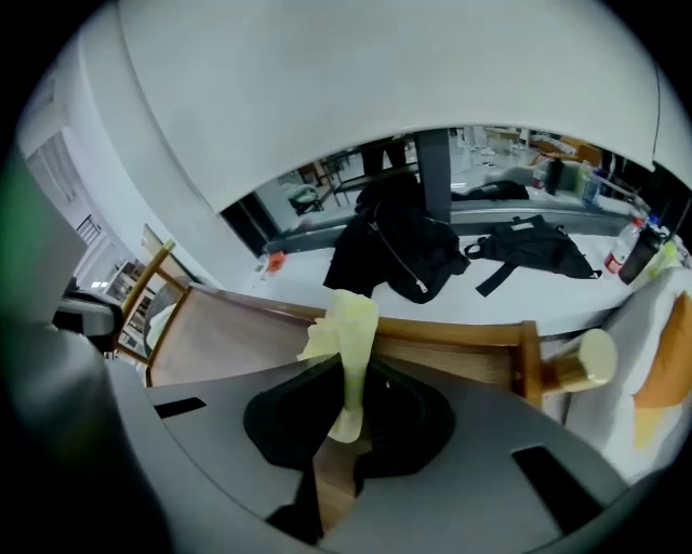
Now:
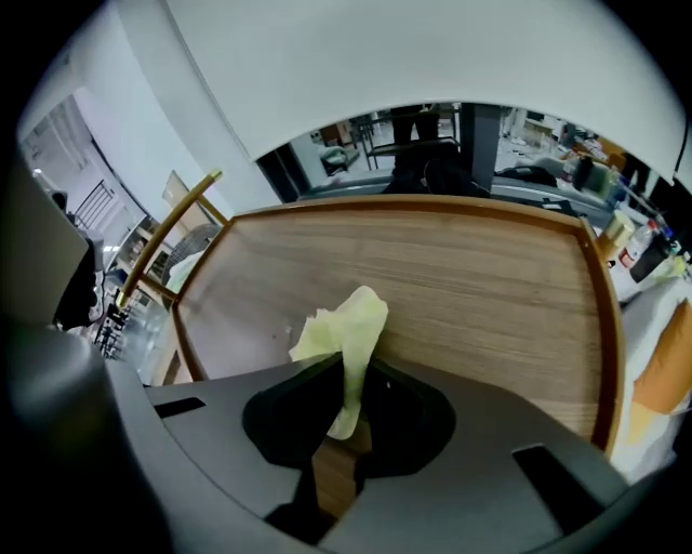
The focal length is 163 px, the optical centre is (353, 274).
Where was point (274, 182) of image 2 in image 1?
[239, 232]
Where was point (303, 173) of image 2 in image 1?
[270, 218]
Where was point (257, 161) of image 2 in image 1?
[221, 214]
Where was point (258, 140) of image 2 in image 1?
[217, 195]
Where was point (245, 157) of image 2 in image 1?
[209, 211]
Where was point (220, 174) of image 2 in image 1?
[172, 246]
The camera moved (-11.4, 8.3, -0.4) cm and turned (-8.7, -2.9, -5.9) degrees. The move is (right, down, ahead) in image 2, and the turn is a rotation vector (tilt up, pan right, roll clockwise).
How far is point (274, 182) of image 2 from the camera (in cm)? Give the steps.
Match in image 1: (239, 232)
Lens distortion: too large to triangulate
Depth: about 72.4 cm
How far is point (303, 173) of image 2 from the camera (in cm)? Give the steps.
Match in image 1: (270, 218)
Lens distortion: too large to triangulate
Depth: about 87.3 cm
